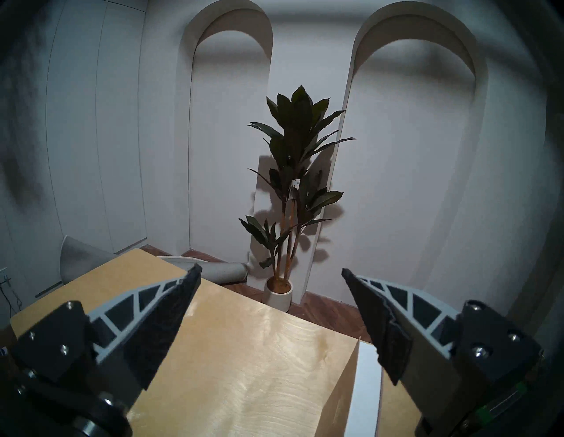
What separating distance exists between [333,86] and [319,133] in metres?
0.283

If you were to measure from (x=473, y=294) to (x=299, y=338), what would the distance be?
142.1 centimetres

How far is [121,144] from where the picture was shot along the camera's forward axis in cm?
164.5

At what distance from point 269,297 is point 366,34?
74.91 inches

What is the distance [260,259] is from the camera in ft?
5.744

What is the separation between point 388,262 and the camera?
1567 millimetres

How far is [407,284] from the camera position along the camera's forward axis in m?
1.551

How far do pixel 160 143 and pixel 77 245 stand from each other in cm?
106.9

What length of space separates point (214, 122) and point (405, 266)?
1.888m

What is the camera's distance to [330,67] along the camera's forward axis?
1.148 metres

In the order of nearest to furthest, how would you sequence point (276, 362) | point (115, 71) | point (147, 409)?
point (147, 409), point (276, 362), point (115, 71)

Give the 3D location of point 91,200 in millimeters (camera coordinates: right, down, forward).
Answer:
(-1482, -127, 1521)

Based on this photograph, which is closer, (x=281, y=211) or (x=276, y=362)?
(x=276, y=362)

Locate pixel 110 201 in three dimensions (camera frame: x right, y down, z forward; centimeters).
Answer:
(-143.0, -13.1, 168.6)

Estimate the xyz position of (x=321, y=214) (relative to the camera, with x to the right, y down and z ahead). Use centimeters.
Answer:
(33.6, -1.9, 160.4)

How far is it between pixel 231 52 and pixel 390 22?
1135 mm

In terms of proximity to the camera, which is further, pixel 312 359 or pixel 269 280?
pixel 269 280

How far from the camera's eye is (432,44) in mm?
1033

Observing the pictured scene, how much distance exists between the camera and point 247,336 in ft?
1.943

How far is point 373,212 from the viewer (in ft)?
4.935

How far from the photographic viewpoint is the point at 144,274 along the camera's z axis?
0.765 meters

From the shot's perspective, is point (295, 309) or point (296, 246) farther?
point (295, 309)

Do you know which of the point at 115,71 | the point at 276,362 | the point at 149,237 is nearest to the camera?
the point at 276,362
